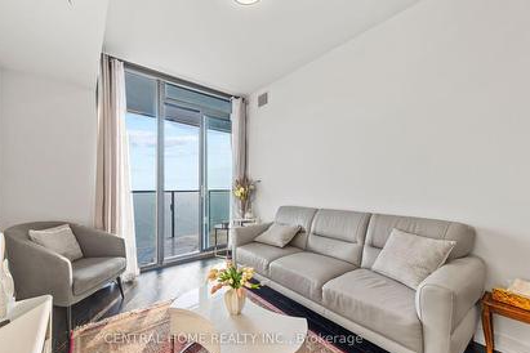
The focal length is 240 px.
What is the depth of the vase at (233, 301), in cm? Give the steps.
Opposite edges: (235, 288), (235, 315)
Actual size: about 17.7 cm
Size in pixels = 315 - 288 = 27 px
Depth = focal length * actual size / size in pixels = 240 * 17.7 / 27 = 157.3 cm
